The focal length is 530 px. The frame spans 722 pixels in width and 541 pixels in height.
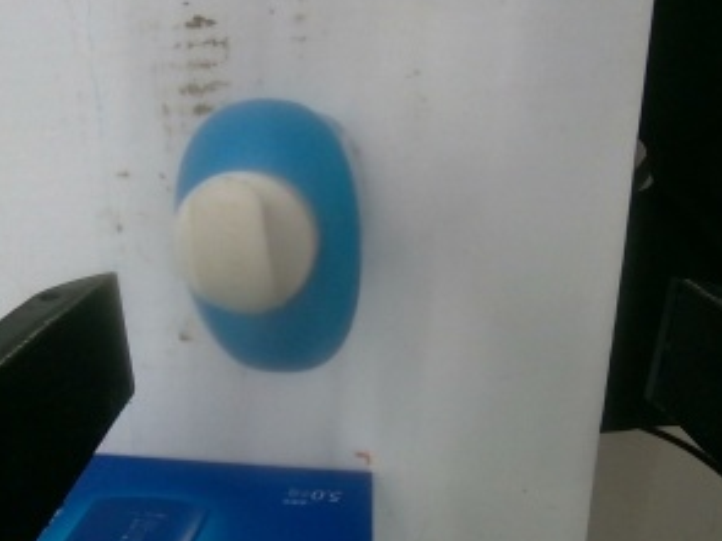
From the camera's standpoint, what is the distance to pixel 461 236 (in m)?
0.306

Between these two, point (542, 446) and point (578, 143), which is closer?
point (578, 143)

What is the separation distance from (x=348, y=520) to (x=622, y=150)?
0.254 meters

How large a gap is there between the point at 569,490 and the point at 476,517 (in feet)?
0.199

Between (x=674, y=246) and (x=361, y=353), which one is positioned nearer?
(x=361, y=353)

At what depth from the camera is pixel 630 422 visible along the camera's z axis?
1.502ft

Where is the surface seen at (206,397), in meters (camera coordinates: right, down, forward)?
(-0.097, 0.080, 0.330)

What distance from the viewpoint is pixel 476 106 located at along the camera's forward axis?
292 millimetres

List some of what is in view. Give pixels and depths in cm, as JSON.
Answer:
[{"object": "bottle", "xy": [275, 268], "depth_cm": 11.5}, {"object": "blue box", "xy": [209, 515], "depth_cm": 29.3}]

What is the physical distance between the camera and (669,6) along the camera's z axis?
0.383 m

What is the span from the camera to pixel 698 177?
43.3 cm

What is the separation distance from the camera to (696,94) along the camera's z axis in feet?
1.347

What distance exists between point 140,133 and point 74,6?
0.075 metres

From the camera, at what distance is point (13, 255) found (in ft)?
1.029

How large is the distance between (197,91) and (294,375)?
175mm

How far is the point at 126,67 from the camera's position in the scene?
11.39 inches

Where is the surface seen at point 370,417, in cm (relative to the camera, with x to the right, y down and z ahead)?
(0.6, 9.1, 33.0)
